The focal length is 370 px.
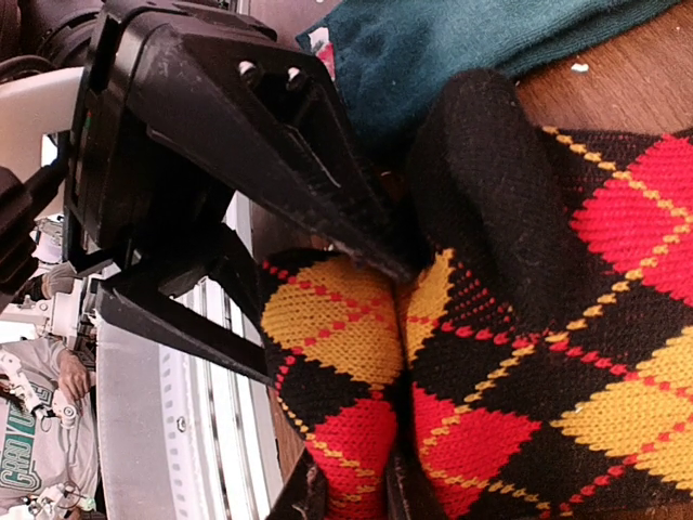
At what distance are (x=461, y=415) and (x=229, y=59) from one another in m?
0.089

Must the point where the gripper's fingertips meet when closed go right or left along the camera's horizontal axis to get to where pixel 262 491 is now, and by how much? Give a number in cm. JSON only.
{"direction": "left", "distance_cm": 4.1}

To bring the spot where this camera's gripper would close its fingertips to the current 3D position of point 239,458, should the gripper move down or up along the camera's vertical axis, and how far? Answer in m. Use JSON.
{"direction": "down", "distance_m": 0.042}

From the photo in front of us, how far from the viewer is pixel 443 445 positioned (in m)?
0.069

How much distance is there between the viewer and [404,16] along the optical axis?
0.111 m

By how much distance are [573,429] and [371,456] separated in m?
0.042

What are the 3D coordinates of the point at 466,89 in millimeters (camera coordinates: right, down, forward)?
(21, -31, 62)

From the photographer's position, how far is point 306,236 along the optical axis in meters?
0.145

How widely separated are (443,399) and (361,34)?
129 millimetres

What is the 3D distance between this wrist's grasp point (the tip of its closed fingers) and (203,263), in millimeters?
87

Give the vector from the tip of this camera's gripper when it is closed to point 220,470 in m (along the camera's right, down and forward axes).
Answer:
(-0.071, 0.058, 0.071)

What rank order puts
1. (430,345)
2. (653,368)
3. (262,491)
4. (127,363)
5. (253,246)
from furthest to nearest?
(127,363) → (253,246) → (262,491) → (430,345) → (653,368)

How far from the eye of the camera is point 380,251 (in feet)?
0.263

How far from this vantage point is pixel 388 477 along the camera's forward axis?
71mm

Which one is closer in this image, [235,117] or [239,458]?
[235,117]

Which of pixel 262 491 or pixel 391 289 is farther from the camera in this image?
pixel 262 491

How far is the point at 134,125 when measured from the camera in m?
0.074

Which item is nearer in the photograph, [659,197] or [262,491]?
[659,197]

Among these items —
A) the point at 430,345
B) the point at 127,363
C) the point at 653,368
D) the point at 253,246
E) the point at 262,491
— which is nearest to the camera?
the point at 653,368

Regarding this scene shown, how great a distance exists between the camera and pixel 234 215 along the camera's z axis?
0.197 m

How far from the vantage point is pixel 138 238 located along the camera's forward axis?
10.9 centimetres

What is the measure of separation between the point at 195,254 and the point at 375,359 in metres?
0.087

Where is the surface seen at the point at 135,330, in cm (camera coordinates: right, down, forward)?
(-7.3, 2.5, 10.8)

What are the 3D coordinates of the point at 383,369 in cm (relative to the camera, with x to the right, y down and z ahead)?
(0.7, 2.5, 7.8)

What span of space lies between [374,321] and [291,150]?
4.1 cm

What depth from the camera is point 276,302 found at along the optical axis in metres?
0.088

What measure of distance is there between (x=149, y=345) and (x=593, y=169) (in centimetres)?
31.1
